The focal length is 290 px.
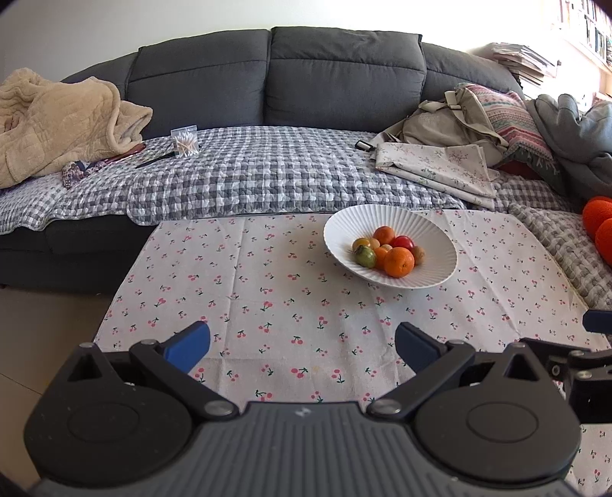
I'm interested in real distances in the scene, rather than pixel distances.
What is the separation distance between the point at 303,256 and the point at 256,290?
101mm

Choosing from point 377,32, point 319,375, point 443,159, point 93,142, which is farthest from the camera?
point 377,32

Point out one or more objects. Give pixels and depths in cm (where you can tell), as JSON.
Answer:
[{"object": "red tomato", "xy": [404, 242]}, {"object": "green fruit", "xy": [364, 256], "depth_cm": 39.1}, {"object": "white ribbed bowl", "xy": [344, 229], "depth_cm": 46.0}, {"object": "grey sofa", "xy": [344, 73], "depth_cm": 85.8}, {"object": "cherry-print tablecloth", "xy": [287, 306], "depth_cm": 37.9}, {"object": "beige blanket", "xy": [57, 119]}]

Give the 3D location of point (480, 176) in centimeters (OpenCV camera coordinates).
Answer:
(45.1, -20.3, 59.6)

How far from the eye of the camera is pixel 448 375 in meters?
0.071

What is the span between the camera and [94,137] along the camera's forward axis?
75.4cm

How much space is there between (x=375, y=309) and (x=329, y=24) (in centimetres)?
119.8

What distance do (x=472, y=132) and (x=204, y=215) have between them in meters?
0.789

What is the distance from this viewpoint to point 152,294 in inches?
15.02

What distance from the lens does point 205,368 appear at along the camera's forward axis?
11.68 inches

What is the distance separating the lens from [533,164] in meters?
0.620

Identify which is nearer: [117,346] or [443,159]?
[117,346]

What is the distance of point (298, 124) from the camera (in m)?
0.936

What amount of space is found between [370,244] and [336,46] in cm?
86.6

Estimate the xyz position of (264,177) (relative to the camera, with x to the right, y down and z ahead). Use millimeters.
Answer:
(-77, -163, 565)

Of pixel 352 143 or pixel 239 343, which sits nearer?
pixel 239 343

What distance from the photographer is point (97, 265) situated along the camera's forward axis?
0.626 metres

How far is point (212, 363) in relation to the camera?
303 mm
